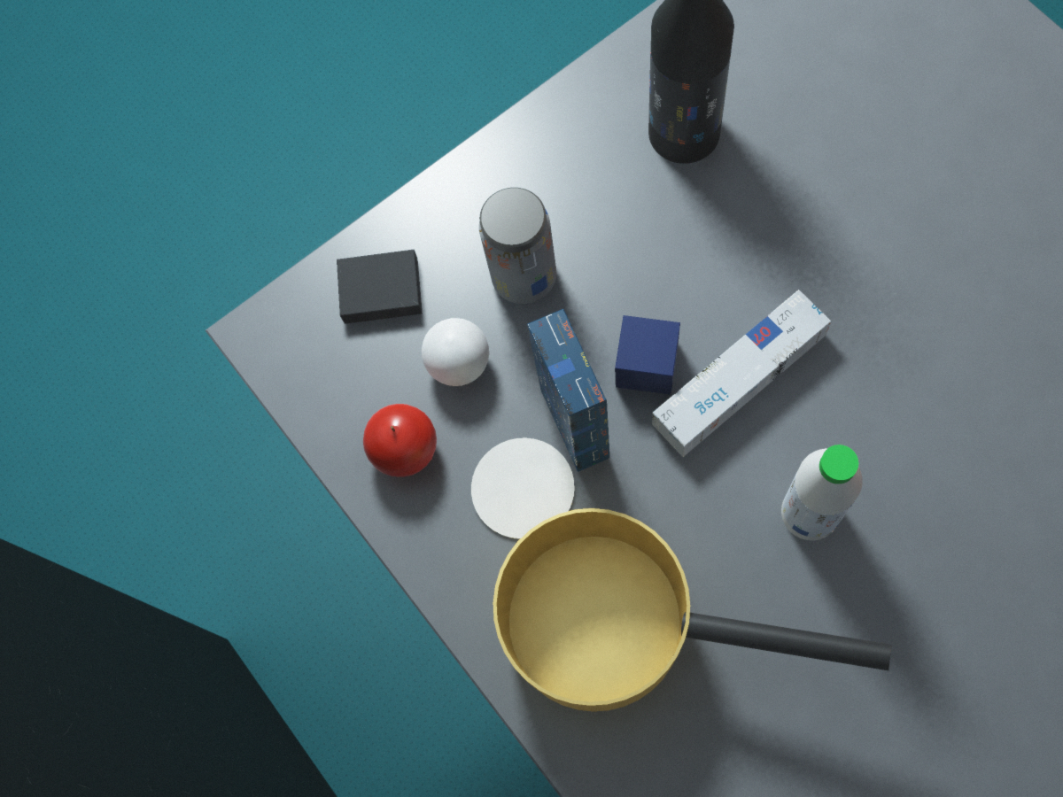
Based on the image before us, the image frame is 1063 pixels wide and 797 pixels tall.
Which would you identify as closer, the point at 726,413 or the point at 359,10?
the point at 726,413

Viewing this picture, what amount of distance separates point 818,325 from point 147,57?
1813 millimetres

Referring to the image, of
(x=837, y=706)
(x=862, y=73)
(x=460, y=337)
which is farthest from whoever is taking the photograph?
(x=862, y=73)

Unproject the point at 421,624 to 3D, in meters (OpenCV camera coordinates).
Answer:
(-0.188, 0.386, 2.112)

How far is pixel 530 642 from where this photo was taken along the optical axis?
45.36 inches

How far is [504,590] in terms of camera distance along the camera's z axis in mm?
1112

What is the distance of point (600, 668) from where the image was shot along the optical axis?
1140 millimetres

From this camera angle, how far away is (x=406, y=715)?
2.065m

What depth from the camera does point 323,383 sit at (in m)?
1.255

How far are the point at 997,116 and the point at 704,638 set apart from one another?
2.132 ft

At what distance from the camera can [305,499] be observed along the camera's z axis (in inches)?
86.55

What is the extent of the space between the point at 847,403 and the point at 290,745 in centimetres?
118.0

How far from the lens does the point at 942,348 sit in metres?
1.218

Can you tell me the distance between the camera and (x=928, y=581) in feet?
3.762

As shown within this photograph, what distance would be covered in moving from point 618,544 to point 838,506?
223mm

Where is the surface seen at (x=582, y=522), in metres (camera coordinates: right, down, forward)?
(0.046, 0.112, 1.126)

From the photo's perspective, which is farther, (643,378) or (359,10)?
(359,10)
